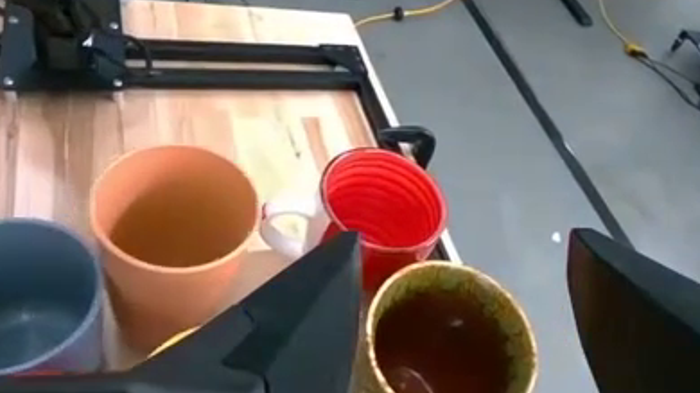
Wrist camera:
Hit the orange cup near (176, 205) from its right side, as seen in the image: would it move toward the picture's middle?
no
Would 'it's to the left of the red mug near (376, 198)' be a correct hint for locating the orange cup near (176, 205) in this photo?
yes
